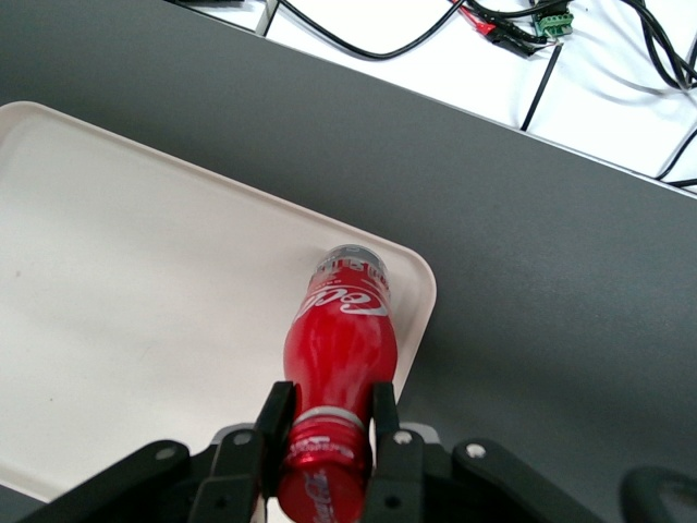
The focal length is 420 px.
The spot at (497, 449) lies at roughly 10.0 cm from the camera.
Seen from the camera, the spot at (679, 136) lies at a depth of 34.8 cm.
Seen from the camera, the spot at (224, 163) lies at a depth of 32.5 cm.
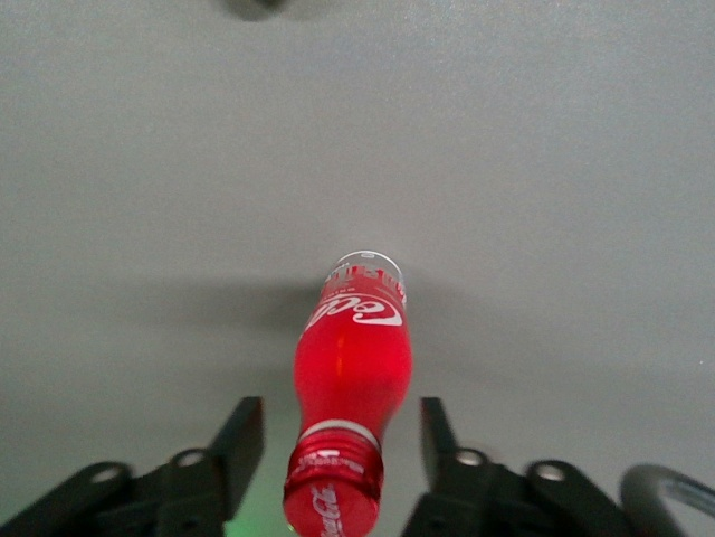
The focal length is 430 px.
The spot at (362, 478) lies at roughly 10.5 cm from the camera.
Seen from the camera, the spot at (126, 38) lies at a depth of 24.9 cm.
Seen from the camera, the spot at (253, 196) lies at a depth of 27.4 cm.
